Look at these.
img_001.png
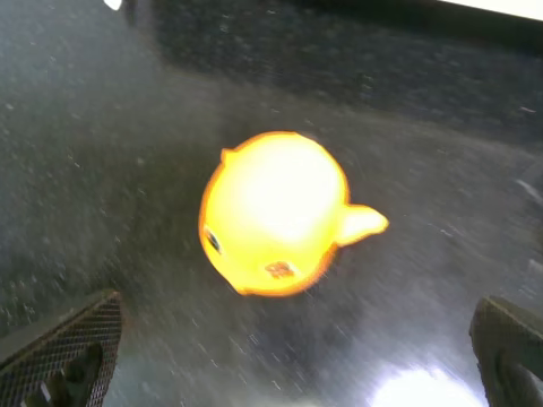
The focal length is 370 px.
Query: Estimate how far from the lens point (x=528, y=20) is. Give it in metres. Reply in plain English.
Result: Looking through the camera, point (x=528, y=20) is about 0.310 m away.
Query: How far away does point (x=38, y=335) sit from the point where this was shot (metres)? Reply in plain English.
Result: Seen from the camera, point (x=38, y=335) lies at a depth of 0.076 m.
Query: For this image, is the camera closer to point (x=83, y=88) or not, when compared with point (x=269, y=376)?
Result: No.
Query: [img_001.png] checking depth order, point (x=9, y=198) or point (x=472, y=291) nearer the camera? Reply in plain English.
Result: Comparing how far point (x=9, y=198) and point (x=472, y=291) are from the camera, the nearer is point (x=472, y=291).
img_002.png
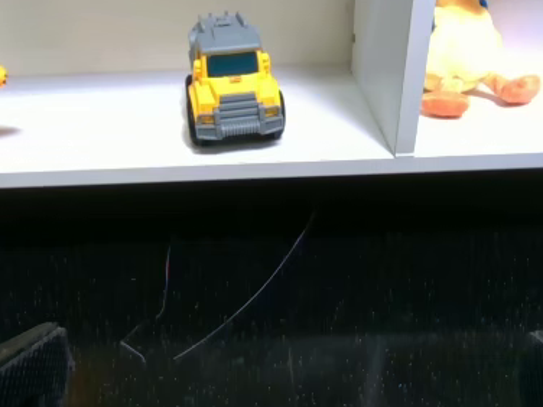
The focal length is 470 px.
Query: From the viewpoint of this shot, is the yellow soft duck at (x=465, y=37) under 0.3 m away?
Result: No.
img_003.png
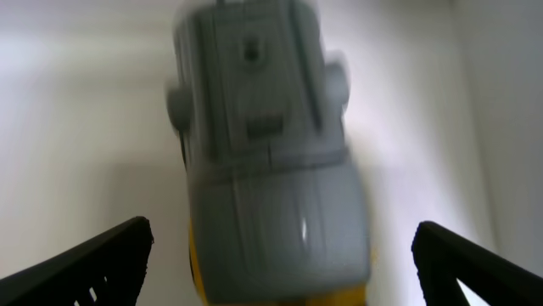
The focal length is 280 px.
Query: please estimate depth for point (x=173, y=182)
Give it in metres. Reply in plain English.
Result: Point (x=173, y=182) has a depth from the camera of 0.217 m.
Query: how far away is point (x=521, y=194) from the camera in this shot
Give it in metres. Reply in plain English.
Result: Point (x=521, y=194) has a depth from the camera of 0.209 m.
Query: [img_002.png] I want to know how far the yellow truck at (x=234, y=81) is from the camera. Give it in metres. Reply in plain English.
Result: The depth at the yellow truck at (x=234, y=81) is 0.319 m.
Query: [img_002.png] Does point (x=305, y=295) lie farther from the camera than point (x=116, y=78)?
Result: No.
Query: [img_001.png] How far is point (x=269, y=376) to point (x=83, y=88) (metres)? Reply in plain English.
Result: Between point (x=269, y=376) and point (x=83, y=88), the distance is 0.284 m.
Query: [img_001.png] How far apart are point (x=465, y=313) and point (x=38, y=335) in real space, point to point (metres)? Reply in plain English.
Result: The estimated distance from point (x=38, y=335) to point (x=465, y=313) is 0.255 m.
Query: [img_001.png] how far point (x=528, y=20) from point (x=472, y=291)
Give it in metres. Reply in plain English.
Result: Point (x=472, y=291) lies at a distance from point (x=528, y=20) of about 0.241 m.
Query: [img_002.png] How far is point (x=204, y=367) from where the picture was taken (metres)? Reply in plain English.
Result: The distance between the lens and point (x=204, y=367) is 0.283 m.
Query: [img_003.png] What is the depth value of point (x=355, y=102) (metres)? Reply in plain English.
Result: The estimated depth of point (x=355, y=102) from the camera is 0.229 m.
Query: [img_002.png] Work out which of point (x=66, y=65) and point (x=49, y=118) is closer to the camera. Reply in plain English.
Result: Between point (x=66, y=65) and point (x=49, y=118), the one more in the foreground is point (x=49, y=118).
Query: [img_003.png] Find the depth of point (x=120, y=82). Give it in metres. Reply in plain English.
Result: Along the camera's viewing axis, point (x=120, y=82) is 0.236 m out.
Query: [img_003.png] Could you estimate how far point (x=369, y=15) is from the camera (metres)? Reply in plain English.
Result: The camera is separated from point (x=369, y=15) by 0.240 m.
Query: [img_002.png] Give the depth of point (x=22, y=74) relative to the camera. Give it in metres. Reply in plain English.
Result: From the lens, point (x=22, y=74) is about 0.468 m away.
